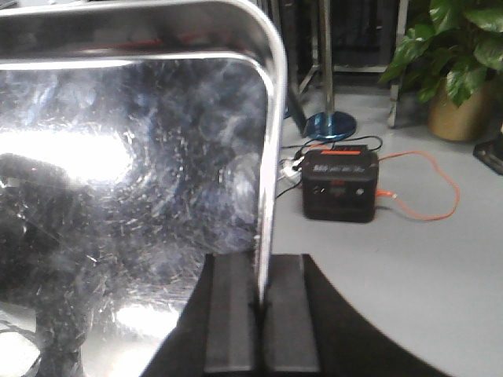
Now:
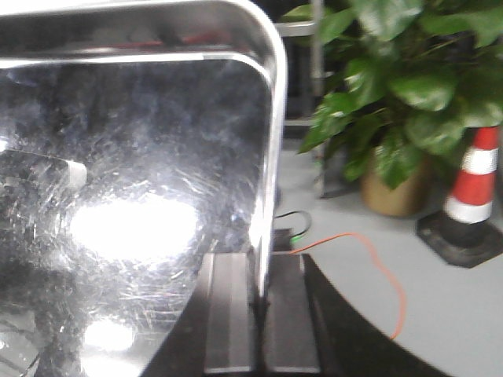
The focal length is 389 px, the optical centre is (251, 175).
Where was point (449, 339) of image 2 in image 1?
[448, 337]
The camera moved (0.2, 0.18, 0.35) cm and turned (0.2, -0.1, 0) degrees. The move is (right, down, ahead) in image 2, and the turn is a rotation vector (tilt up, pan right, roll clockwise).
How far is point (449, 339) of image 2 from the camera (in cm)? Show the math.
Match in image 1: (448, 337)
Lens distortion: small
Without the rotation = (448, 337) rotated by (-0.2, 0.1, 0) degrees = (449, 339)
Disparity in x = 449 - 449 = 0 px, too small to triangulate
Depth ≈ 116.1 cm
